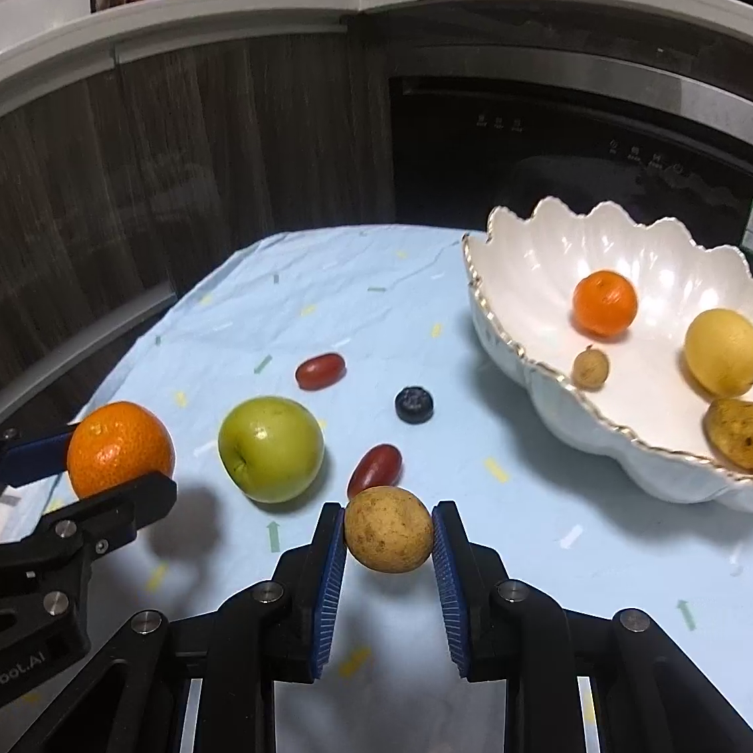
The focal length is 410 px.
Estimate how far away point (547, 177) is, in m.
0.446
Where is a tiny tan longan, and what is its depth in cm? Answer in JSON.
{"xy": [591, 367], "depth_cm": 21.0}
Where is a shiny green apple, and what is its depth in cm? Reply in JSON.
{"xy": [271, 448], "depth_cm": 16.2}
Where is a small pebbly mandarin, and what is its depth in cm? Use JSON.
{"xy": [604, 302], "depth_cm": 23.2}
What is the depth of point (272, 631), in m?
0.069
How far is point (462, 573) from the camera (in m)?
0.085
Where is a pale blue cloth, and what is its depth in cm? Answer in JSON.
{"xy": [581, 547], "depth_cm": 16.3}
